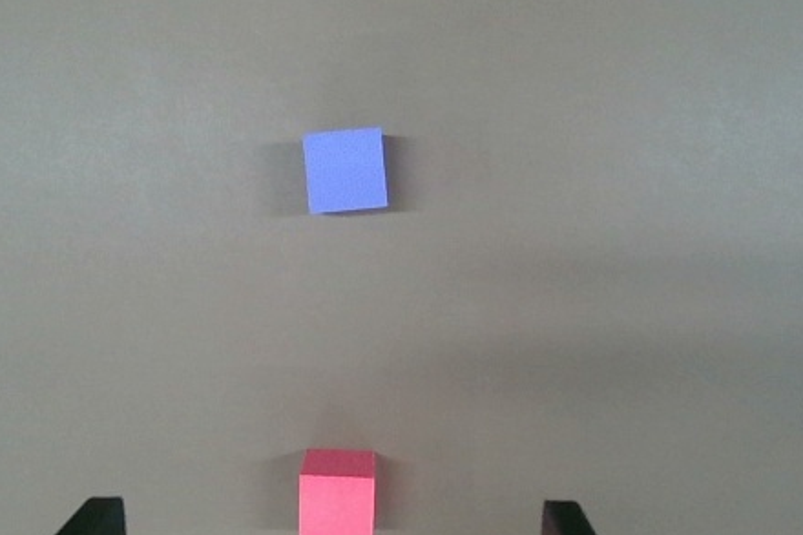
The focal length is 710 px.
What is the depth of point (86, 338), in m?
0.61
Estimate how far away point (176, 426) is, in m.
0.62
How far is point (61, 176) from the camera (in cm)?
59.5
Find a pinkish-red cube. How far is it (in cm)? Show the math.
Position in the image: (338, 495)
Edges: (298, 500), (376, 500)
Span in pixels = 376 − 298 = 78 px
Actual span ≈ 6.3 cm
Distance = focal length × actual span / span in pixels = 710 × 6.3 / 78 = 57.3 cm
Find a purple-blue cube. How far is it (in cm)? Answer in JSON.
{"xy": [344, 172], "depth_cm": 53.9}
